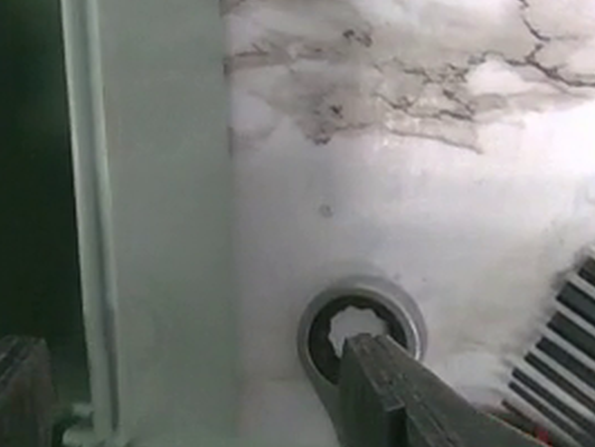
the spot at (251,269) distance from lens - 26.7 centimeters
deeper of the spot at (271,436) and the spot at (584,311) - The spot at (271,436)
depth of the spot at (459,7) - 24.1 centimeters
